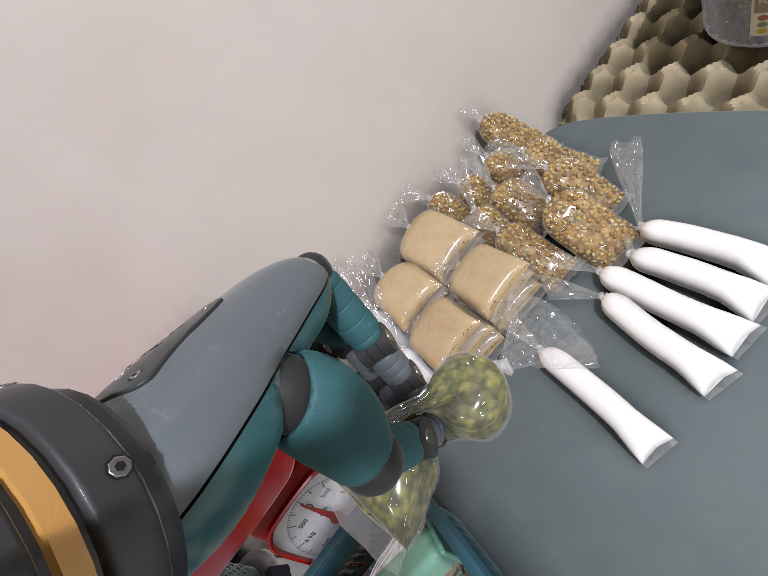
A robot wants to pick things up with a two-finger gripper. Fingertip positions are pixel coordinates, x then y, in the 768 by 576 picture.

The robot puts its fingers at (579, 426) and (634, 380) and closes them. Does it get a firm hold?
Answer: Yes

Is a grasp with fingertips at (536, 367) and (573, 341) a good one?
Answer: No

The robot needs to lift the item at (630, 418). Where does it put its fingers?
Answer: [[578, 413], [618, 379]]

